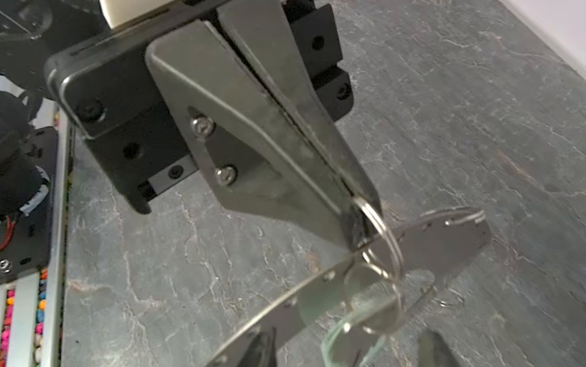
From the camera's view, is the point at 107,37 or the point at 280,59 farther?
the point at 107,37

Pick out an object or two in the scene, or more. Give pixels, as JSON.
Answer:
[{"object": "keyring", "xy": [444, 235]}]

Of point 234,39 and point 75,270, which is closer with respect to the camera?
point 234,39

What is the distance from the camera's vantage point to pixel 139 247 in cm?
51.9

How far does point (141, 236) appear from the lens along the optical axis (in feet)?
1.722

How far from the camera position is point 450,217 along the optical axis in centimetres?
12.1

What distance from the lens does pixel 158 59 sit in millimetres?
132

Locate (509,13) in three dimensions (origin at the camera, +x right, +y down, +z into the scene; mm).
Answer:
(374, -272, 681)

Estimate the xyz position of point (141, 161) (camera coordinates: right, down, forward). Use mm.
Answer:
(-53, -9, 166)

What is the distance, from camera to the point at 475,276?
45.0cm

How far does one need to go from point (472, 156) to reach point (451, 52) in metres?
0.197

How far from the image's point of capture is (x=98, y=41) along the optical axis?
150 mm

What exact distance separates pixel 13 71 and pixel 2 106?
23.4 cm

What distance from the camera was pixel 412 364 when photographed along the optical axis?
1.367 ft

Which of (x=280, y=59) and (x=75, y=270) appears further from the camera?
(x=75, y=270)

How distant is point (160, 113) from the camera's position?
157 mm

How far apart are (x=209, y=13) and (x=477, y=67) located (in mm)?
577
